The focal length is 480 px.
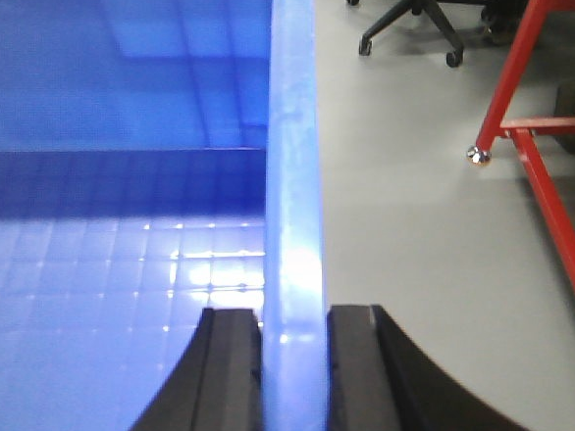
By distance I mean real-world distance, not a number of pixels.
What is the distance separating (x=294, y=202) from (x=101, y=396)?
0.707ft

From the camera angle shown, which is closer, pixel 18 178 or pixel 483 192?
pixel 18 178

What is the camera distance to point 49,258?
315mm

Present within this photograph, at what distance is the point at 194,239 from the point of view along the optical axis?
31.2 cm

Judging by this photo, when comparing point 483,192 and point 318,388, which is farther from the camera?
point 483,192

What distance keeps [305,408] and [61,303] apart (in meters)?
0.232

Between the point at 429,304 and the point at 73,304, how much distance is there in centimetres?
119.2

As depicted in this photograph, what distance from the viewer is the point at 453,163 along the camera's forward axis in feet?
5.393

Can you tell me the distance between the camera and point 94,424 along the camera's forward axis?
10.54 inches

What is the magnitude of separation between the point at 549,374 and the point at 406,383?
4.451ft

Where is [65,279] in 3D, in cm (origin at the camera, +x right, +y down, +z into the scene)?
(-13.5, 3.9, 29.8)

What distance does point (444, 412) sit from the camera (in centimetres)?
7.1

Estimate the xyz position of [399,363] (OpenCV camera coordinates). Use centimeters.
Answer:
(1.9, 2.6, 8.5)

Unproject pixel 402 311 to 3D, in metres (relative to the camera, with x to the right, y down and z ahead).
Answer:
(0.317, 0.264, 1.348)

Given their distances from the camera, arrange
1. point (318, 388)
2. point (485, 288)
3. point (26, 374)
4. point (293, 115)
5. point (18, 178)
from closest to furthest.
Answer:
point (318, 388) → point (293, 115) → point (26, 374) → point (18, 178) → point (485, 288)

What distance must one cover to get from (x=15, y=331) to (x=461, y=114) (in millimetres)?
1792

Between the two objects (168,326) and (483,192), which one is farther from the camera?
(483,192)

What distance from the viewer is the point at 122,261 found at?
0.298 metres

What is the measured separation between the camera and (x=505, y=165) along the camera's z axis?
1631mm

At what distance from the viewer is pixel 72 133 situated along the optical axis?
1.085ft

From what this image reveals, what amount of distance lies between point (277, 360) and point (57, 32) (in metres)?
0.243

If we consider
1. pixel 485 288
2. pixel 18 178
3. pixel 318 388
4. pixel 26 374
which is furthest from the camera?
pixel 485 288

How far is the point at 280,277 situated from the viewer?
0.096m
